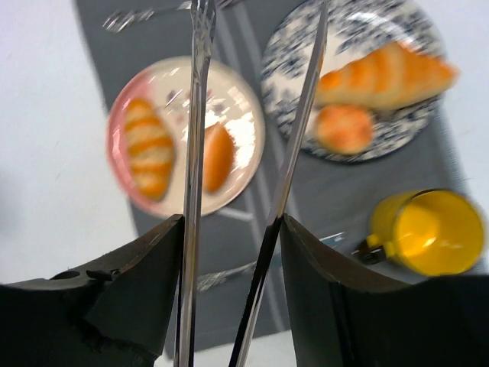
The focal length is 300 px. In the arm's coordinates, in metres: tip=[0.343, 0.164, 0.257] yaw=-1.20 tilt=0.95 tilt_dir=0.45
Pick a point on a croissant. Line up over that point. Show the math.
Croissant: at (386, 73)
Where the gripper would land: (259, 212)
Error right in the picture ~ 0.137 m
Error up in the picture ~ 0.150 m
Picture right, in the arm's axes = (cos(yaw), sin(yaw)) = (cos(-1.20), sin(-1.20)) = (0.362, -0.932)
Picture up, in the arm's axes = (-sin(yaw), cos(yaw)) = (0.932, 0.362)
Move = error right * picture right + error up * picture up = 0.137 * (0.362, -0.932) + 0.150 * (0.932, 0.362) = (0.189, -0.073) m
New position = tip + move = (0.343, 0.164) + (0.189, -0.073) = (0.532, 0.091) m
Distance to move = sqrt(0.189**2 + (-0.073)**2) = 0.203 m
Already lined up (within 0.02 m)? 0.203 >= 0.02, so no
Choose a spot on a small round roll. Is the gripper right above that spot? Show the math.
Small round roll: at (345, 127)
Where the gripper would land: (259, 212)
Error right in the picture ~ 0.099 m
Error up in the picture ~ 0.098 m
Picture right, in the arm's axes = (cos(yaw), sin(yaw)) = (cos(-1.20), sin(-1.20)) = (0.362, -0.932)
Picture up, in the arm's axes = (-sin(yaw), cos(yaw)) = (0.932, 0.362)
Move = error right * picture right + error up * picture up = 0.099 * (0.362, -0.932) + 0.098 * (0.932, 0.362) = (0.127, -0.057) m
New position = tip + move = (0.343, 0.164) + (0.127, -0.057) = (0.470, 0.107) m
Distance to move = sqrt(0.127**2 + (-0.057)**2) = 0.139 m
Lined up (within 0.02 m)? 0.139 >= 0.02, so no
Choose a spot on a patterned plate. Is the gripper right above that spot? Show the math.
Patterned plate: at (367, 30)
Where the gripper would land: (259, 212)
Error right in the picture ~ 0.136 m
Error up in the picture ~ 0.231 m
Picture right, in the arm's axes = (cos(yaw), sin(yaw)) = (cos(-1.20), sin(-1.20)) = (0.362, -0.932)
Picture up, in the arm's axes = (-sin(yaw), cos(yaw)) = (0.932, 0.362)
Move = error right * picture right + error up * picture up = 0.136 * (0.362, -0.932) + 0.231 * (0.932, 0.362) = (0.265, -0.043) m
New position = tip + move = (0.343, 0.164) + (0.265, -0.043) = (0.608, 0.121) m
Distance to move = sqrt(0.265**2 + (-0.043)**2) = 0.268 m
Lined up (within 0.02 m)? 0.268 >= 0.02, so no
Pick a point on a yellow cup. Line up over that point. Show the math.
Yellow cup: at (429, 233)
Where the gripper would land: (259, 212)
Error right in the picture ~ 0.210 m
Error up in the picture ~ -0.024 m
Picture right, in the arm's axes = (cos(yaw), sin(yaw)) = (cos(-1.20), sin(-1.20)) = (0.362, -0.932)
Picture up, in the arm's axes = (-sin(yaw), cos(yaw)) = (0.932, 0.362)
Move = error right * picture right + error up * picture up = 0.210 * (0.362, -0.932) + (-0.024) * (0.932, 0.362) = (0.054, -0.204) m
New position = tip + move = (0.343, 0.164) + (0.054, -0.204) = (0.397, -0.040) m
Distance to move = sqrt(0.054**2 + (-0.204)**2) = 0.211 m
Already lined up (within 0.02 m)? 0.211 >= 0.02, so no
